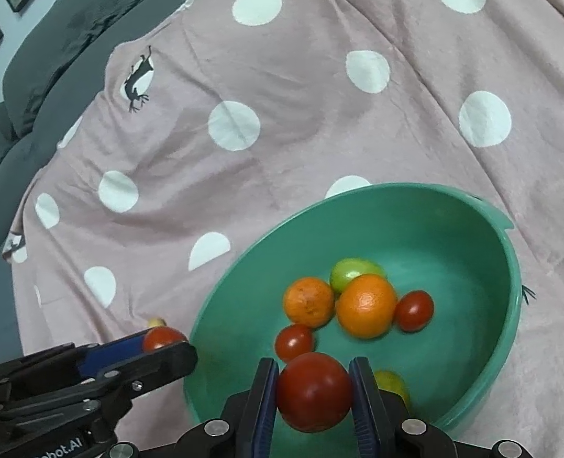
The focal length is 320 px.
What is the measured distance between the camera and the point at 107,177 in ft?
1.451

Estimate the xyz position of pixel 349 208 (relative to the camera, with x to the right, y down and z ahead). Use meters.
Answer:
(0.052, -0.017, 0.249)

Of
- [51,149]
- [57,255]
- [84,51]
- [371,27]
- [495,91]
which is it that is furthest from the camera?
[51,149]

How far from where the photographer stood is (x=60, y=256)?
0.480 m

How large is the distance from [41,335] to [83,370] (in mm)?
518

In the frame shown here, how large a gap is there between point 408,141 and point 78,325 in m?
0.559

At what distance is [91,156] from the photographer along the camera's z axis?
0.445 m

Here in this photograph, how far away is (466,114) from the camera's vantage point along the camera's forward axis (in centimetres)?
31.4

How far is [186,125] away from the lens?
41.3 centimetres

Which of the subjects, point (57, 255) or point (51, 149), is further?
point (51, 149)

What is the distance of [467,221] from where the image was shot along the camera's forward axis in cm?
17.1

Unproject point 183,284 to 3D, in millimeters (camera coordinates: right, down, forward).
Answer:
(-135, 71, 418)

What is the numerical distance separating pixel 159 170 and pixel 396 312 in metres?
0.370

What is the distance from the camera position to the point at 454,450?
0.181 feet

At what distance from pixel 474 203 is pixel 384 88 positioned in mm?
298

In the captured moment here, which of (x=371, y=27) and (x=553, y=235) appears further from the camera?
(x=371, y=27)

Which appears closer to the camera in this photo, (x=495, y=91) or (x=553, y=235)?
(x=553, y=235)

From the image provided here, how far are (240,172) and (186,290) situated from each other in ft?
0.566

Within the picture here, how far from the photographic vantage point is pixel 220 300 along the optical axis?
239 millimetres

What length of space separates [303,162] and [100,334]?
1.287 feet

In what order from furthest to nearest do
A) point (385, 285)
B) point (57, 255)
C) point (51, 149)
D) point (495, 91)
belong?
point (51, 149) > point (57, 255) > point (495, 91) > point (385, 285)

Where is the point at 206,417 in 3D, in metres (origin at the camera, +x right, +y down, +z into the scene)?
(-0.045, 0.103, 0.155)

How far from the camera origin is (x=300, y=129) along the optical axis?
42.1 centimetres
